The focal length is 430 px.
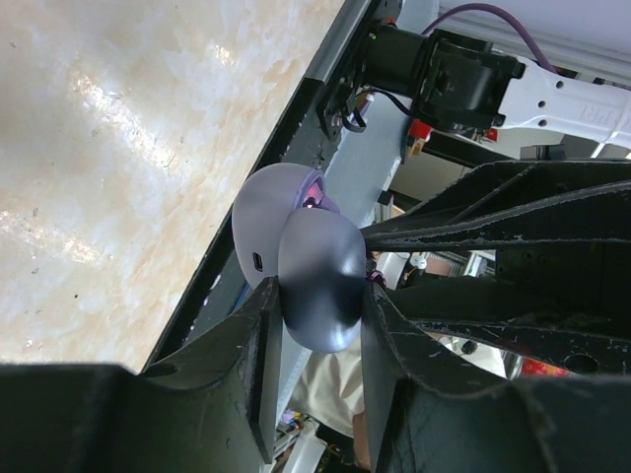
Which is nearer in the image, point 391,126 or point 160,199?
point 160,199

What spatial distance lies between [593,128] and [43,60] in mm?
436

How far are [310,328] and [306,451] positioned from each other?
3.482 ft

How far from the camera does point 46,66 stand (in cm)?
15.7

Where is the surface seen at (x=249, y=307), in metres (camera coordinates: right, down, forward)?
(-0.018, 0.019, 0.115)

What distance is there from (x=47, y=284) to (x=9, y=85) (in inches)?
3.60

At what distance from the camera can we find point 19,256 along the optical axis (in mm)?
177

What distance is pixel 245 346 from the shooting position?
8.8cm

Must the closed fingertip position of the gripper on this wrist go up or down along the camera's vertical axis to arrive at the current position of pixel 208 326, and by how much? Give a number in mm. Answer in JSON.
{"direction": "down", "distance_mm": 60}

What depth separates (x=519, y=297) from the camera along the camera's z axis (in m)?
0.168

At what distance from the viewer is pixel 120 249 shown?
0.234m

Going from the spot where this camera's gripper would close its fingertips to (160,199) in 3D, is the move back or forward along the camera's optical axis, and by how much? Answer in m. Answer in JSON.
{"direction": "forward", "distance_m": 0.099}

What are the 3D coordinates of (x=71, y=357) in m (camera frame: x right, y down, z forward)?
(-0.133, 0.066, 0.231)

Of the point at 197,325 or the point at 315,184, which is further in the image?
the point at 197,325

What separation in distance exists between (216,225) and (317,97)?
165 mm

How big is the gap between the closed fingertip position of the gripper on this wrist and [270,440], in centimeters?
5.9

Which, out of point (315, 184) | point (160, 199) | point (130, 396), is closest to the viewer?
point (130, 396)

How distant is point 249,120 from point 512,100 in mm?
249

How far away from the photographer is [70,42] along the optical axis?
6.35 inches

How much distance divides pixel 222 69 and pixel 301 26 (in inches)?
3.95

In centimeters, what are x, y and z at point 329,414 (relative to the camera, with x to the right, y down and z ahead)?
(3.7, 46.9, 112.1)

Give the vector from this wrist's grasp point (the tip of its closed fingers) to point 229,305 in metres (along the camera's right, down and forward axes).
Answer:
(-0.083, 0.046, 0.256)

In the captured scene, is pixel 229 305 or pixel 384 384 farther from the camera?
pixel 229 305

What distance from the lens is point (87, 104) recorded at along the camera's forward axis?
17.9cm

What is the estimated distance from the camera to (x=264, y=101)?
31.8 centimetres

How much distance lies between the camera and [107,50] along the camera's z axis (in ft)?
0.582

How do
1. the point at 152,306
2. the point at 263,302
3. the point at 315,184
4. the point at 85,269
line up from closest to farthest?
the point at 263,302, the point at 315,184, the point at 85,269, the point at 152,306
